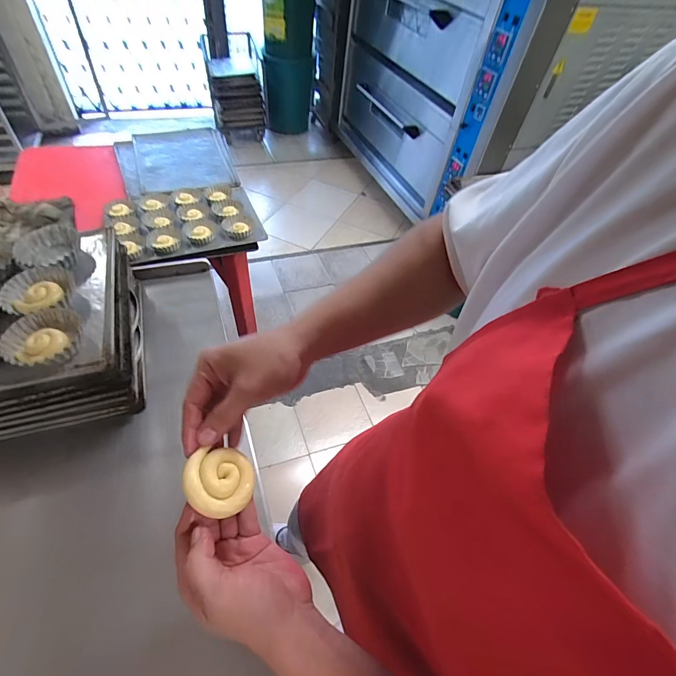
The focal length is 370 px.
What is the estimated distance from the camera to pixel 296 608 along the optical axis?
275mm

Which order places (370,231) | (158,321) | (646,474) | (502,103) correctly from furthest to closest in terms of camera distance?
(370,231) → (502,103) → (158,321) → (646,474)

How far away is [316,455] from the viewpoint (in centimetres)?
143.4

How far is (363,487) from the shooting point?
36.1cm

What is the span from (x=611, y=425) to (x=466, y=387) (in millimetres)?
70

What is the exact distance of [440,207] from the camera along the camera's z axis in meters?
2.18

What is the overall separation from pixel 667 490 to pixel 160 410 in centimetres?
60.9

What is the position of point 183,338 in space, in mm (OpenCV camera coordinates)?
(-300, 3, 696)

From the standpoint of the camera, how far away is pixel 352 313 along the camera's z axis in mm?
366

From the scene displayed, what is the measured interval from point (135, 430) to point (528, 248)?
1.909 feet

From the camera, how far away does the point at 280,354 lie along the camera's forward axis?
1.072 ft

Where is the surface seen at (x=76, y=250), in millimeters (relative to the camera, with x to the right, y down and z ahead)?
(-455, -150, 625)

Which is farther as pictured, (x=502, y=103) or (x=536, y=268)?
(x=502, y=103)

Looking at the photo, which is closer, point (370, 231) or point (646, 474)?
point (646, 474)

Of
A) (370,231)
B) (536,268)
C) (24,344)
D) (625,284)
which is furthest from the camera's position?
(370,231)

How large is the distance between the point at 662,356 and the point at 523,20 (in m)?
1.94

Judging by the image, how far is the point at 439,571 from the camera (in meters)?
0.22

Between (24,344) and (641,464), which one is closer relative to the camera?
(641,464)

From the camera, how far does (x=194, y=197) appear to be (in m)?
1.26

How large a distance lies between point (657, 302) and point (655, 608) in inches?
4.71

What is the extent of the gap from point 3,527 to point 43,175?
1.54 metres

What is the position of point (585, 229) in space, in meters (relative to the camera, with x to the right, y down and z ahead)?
(0.127, -0.055, 0.203)

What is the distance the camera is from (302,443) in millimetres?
1445
